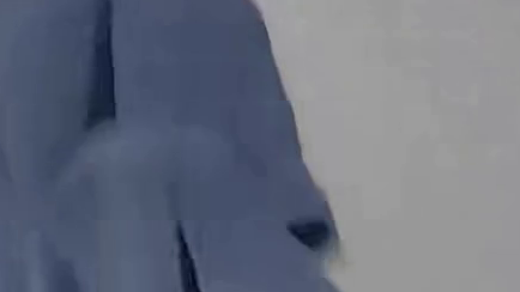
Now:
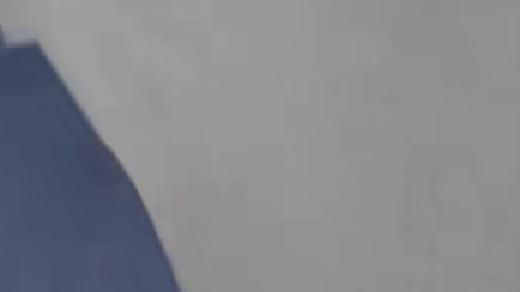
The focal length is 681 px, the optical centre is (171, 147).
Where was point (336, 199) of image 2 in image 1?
out of view
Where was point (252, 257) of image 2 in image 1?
out of view
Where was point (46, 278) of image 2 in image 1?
out of view
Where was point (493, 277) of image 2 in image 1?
out of view
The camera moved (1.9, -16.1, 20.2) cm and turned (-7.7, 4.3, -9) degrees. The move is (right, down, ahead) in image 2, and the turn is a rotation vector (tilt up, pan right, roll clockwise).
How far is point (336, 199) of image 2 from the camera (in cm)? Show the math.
Match in image 1: out of view, so can't triangulate
Depth by eye: about 16.3 cm
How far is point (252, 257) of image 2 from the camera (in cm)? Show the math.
Match in image 1: out of view, so can't triangulate
Depth by eye: about 15.4 cm
